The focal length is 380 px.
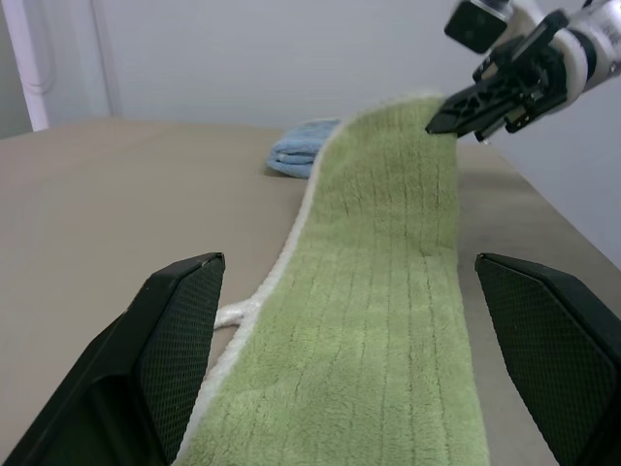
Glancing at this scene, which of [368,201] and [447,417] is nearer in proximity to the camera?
[447,417]

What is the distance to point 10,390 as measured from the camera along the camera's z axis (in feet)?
0.589

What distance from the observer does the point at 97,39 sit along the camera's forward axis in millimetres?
784

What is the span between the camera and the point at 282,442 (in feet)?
0.497

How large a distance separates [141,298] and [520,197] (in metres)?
0.434

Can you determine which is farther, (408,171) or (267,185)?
(267,185)

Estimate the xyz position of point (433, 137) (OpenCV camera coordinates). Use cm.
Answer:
(8.9, -6.9, 27.7)

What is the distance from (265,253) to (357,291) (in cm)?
7.6

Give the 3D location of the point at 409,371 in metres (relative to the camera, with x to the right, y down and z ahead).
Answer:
(0.048, 0.068, 0.185)

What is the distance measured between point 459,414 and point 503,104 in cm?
21.1

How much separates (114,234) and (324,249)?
0.580 feet

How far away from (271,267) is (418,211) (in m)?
0.121

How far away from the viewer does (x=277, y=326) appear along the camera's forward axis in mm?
212

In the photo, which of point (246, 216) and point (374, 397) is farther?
point (246, 216)

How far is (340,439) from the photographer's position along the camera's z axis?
15.3 centimetres

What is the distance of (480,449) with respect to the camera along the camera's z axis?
0.492 feet

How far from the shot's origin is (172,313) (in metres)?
0.070

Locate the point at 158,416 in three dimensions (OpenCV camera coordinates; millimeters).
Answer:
(-26, 31, 63)

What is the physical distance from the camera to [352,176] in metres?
0.304

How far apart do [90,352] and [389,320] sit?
0.597 feet

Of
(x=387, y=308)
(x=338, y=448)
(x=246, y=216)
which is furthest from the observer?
(x=246, y=216)

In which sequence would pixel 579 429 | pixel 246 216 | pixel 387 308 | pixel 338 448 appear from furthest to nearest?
pixel 246 216 > pixel 387 308 > pixel 338 448 > pixel 579 429

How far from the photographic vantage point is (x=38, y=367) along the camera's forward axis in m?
0.191
